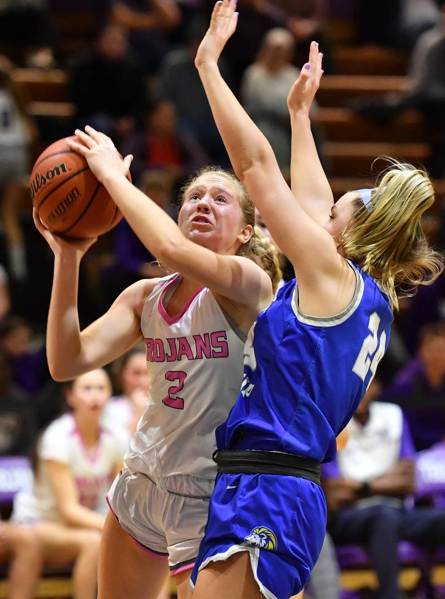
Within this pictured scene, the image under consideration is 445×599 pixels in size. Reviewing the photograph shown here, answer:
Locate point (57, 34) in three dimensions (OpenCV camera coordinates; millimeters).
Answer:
(-1854, -2983, 20953)

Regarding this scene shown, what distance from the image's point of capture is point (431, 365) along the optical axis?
13789mm

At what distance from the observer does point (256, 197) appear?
211 inches

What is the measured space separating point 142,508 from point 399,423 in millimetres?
6802

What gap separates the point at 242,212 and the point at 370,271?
2.35 ft

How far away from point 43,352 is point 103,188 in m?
8.21

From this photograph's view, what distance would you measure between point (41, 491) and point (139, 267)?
4.42 meters

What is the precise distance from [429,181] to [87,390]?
568 centimetres

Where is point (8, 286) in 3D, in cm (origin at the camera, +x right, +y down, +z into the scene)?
(-173, -11, 1509)

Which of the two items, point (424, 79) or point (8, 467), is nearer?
point (8, 467)

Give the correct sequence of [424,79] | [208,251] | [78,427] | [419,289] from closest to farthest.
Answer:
[208,251]
[78,427]
[419,289]
[424,79]

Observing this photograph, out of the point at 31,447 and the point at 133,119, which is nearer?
the point at 31,447

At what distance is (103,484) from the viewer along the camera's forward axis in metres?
11.1

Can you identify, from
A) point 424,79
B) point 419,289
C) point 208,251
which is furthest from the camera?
point 424,79

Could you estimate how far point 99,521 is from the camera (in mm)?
10594

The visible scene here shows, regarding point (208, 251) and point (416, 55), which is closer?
point (208, 251)

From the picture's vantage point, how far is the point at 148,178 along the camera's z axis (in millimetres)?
14672

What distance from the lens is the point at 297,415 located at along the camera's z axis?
5.19m

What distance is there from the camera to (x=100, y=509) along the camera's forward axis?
11.2m

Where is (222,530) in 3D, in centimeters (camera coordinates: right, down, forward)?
(0, 64, 517)

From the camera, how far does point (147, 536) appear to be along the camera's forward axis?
6082 mm

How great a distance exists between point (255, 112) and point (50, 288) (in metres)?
3.30

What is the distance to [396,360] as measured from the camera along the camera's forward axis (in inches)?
593
